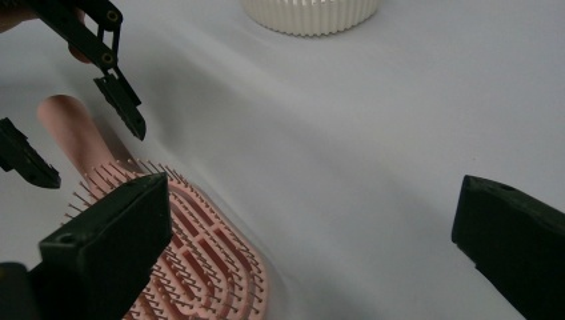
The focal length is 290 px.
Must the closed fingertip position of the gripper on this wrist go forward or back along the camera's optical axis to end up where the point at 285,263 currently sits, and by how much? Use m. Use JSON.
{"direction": "forward", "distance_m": 0.039}

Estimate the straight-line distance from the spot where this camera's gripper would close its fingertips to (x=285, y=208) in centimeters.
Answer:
6.1

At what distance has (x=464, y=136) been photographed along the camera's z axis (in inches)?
7.24

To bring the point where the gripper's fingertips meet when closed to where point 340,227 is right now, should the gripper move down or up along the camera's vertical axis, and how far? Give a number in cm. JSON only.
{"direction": "down", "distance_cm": 2.8}

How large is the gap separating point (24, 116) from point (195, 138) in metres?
0.168

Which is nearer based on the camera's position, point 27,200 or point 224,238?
point 224,238

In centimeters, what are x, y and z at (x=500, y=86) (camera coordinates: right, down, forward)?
(15.7, -5.4, 20.5)

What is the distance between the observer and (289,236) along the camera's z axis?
0.160 metres

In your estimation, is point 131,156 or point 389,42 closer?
point 131,156

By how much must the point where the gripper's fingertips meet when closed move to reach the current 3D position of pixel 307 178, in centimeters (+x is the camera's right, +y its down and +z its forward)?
(0.7, 0.2, 6.8)

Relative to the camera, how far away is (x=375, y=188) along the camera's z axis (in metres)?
0.171

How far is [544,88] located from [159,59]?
311 millimetres

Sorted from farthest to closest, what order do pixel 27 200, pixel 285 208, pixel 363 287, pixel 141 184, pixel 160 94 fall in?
pixel 160 94, pixel 27 200, pixel 285 208, pixel 363 287, pixel 141 184

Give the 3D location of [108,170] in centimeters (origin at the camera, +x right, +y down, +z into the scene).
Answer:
(-10.8, 0.6, 17.9)

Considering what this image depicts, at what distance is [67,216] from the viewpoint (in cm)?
18.6

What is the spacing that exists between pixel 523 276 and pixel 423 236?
3.32 inches

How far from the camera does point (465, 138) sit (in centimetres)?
18.3

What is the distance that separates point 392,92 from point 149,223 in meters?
0.192

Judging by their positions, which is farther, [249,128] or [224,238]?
[249,128]

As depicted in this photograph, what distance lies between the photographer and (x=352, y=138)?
194 millimetres

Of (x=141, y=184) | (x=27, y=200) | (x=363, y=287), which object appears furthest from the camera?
(x=27, y=200)

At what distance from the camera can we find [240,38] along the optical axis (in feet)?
0.910

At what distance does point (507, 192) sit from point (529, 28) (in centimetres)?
24.4

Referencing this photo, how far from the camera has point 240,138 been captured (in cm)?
20.5

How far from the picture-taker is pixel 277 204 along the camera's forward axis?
172 mm

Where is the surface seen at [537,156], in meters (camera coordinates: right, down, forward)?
(0.152, -0.003, 0.171)

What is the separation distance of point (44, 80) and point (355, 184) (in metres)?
0.307
